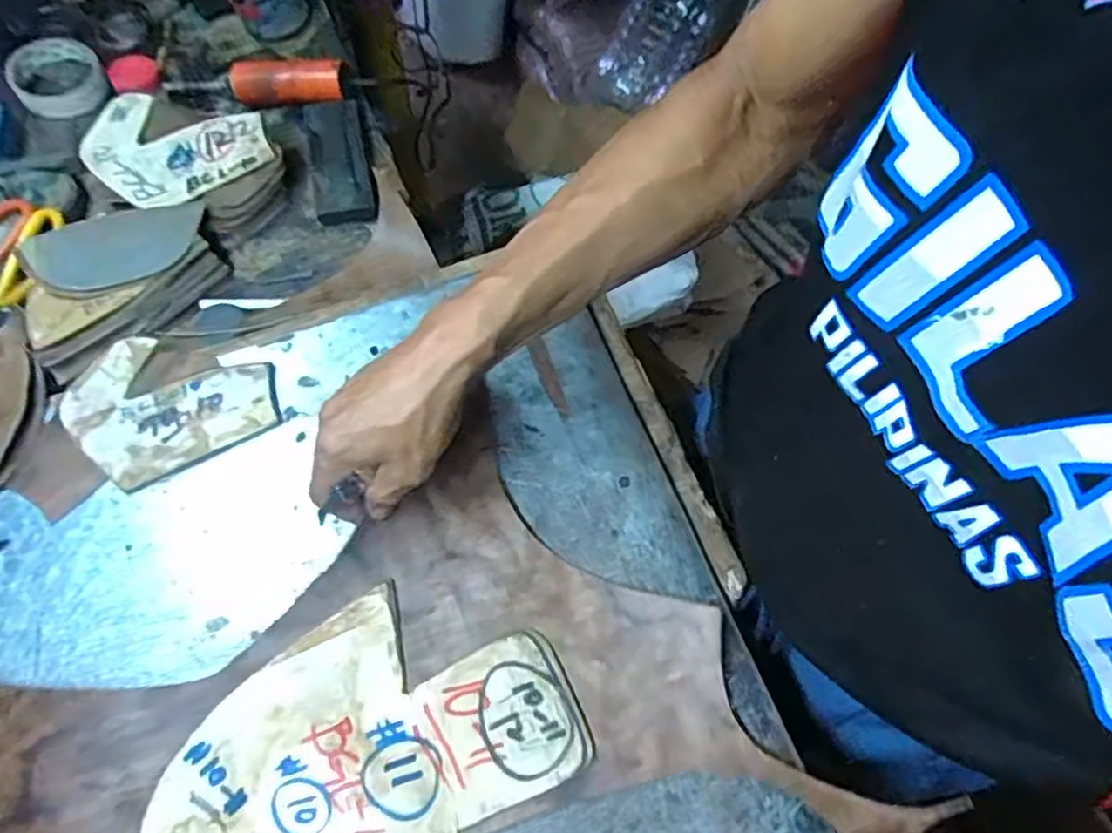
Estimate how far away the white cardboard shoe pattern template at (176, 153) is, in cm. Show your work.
Endpoints: (88, 130), (273, 160)
Real span: about 16.5 cm
Span in the image = sqrt((273 - 88)^2 + (160 - 130)^2) = 187 px
Focal length: about 690 px
Distance = focal length * real span / span in the image = 690 * 16.5 / 187 = 60.9 cm
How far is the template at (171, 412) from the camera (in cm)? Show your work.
Endpoints: (83, 449), (271, 364)
Real span: about 15.1 cm
Span in the image = sqrt((271 - 83)^2 + (449 - 364)^2) = 206 px
Distance = focal length * real span / span in the image = 690 * 15.1 / 206 = 50.6 cm
